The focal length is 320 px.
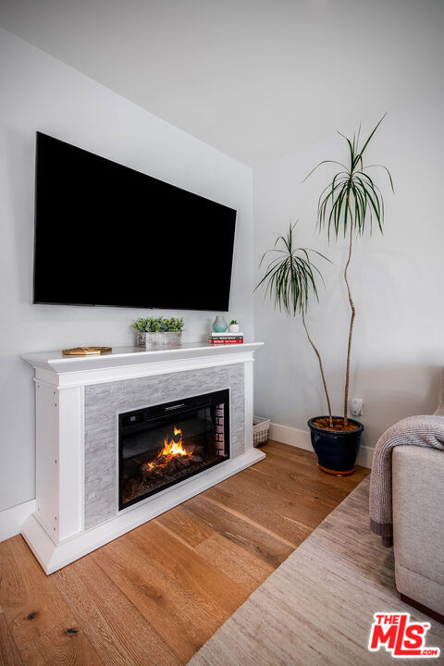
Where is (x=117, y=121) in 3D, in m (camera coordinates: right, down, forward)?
(-0.65, -1.33, 2.00)

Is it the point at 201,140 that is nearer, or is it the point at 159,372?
the point at 159,372

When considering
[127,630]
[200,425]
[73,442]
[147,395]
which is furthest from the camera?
[200,425]

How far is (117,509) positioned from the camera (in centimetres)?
160

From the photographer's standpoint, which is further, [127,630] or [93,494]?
[93,494]

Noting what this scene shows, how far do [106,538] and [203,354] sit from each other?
1060mm

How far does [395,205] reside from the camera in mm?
2162

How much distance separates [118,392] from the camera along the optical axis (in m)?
1.60

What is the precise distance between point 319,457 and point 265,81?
242 centimetres

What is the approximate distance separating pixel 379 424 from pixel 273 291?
1.35 m

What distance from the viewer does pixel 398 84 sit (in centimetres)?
197

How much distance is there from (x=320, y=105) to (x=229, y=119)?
0.62m

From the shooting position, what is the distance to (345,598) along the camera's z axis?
1186 millimetres

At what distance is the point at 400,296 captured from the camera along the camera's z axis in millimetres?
2152

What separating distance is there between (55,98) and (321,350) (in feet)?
7.74

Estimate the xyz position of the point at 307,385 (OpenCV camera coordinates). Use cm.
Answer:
(71, 43, 264)

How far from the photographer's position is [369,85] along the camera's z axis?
1.96 meters

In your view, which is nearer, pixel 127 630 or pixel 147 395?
pixel 127 630

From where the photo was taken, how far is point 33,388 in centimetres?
165

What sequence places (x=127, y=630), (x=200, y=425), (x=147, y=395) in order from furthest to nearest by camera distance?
(x=200, y=425)
(x=147, y=395)
(x=127, y=630)

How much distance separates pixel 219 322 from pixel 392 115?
184 cm

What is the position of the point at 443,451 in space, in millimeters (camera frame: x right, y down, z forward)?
(719, 386, 1034)

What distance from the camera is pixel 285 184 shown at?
277cm
